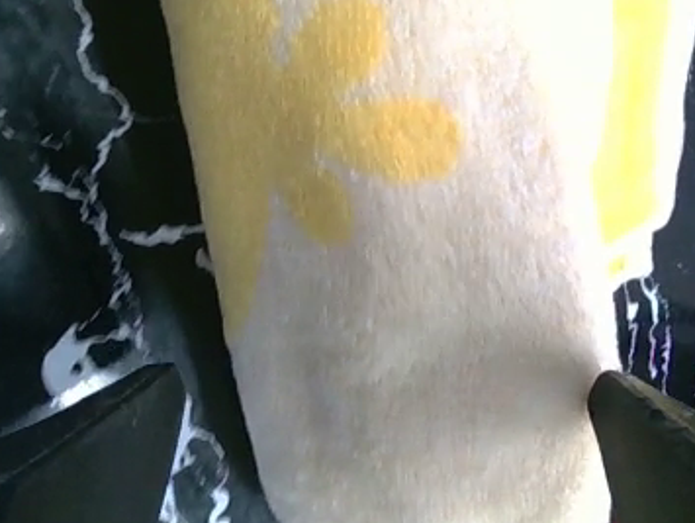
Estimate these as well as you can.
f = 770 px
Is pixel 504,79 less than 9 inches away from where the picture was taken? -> yes
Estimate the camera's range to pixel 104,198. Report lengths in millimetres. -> 152 millimetres
